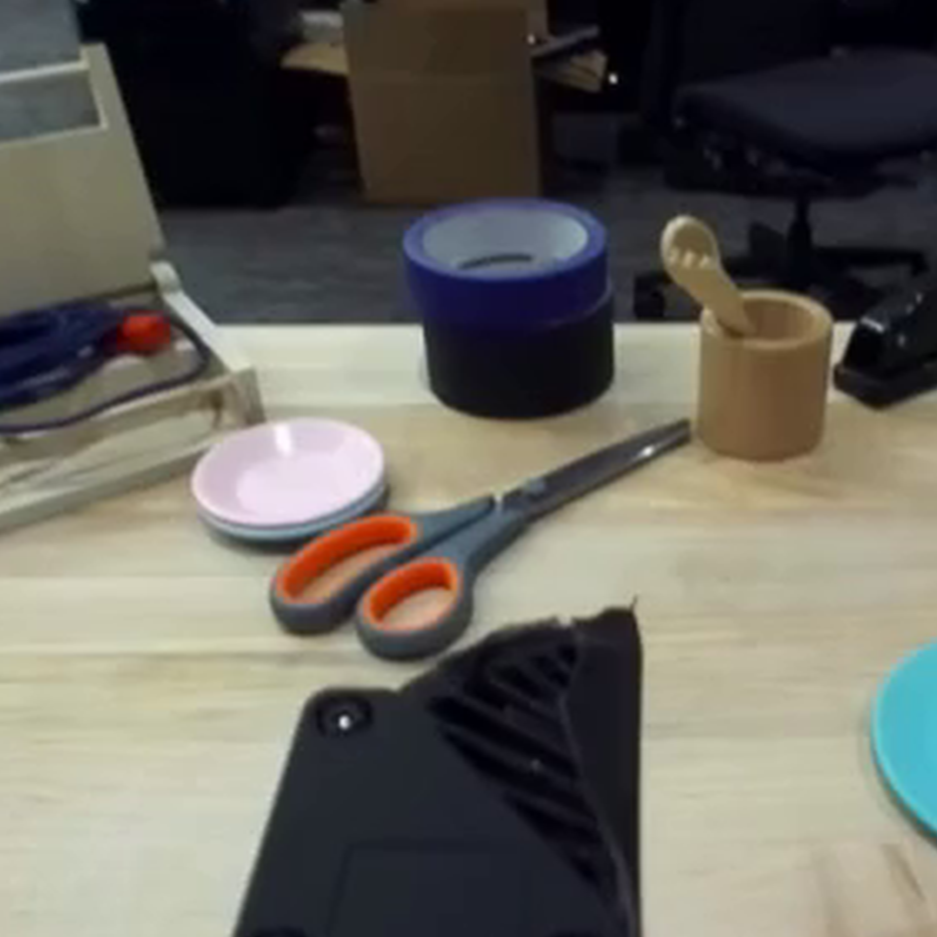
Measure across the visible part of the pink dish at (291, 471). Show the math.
Real size ≈ 7.7 cm
Opposite edges: (195, 471), (381, 471)
Apparent size = 381 - 195 = 186 px
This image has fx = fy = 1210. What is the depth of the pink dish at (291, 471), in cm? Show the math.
Depth = focal length · real size / apparent size = 1210 · 7.7 / 186 = 50.1 cm
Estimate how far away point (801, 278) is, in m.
2.560
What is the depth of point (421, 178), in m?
3.077
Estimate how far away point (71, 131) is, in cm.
55.6
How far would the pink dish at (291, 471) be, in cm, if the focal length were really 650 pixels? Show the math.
Depth = focal length · real size / apparent size = 650 · 7.7 / 186 = 26.9 cm
